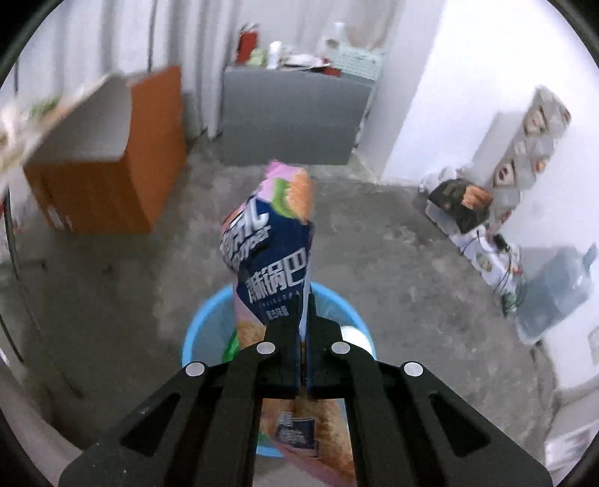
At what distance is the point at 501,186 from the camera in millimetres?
711

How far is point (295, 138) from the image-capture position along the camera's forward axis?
2.779 ft

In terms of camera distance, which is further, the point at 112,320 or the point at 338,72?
the point at 338,72

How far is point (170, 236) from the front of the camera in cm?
57.8

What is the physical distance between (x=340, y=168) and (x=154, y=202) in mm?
774

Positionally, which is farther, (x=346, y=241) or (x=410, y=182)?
(x=410, y=182)

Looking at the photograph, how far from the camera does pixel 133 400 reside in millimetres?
297

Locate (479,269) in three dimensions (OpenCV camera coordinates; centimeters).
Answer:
(71.5, 8.5, 76.7)

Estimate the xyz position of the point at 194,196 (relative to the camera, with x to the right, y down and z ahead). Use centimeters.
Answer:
(-36.8, -17.2, 69.6)

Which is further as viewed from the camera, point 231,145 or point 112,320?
point 231,145

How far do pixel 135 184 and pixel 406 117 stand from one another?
37.54 inches

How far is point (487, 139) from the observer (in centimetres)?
87.3

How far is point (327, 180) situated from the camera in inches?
35.98

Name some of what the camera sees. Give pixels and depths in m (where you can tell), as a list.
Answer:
- grey cabinet [292, 116]: 0.771 m
- blue trash basket [195, 333]: 0.247 m
- orange box [109, 176]

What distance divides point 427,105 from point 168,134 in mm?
969

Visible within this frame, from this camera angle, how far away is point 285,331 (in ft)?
0.30

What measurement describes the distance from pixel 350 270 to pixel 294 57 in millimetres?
780

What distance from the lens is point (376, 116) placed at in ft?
3.00
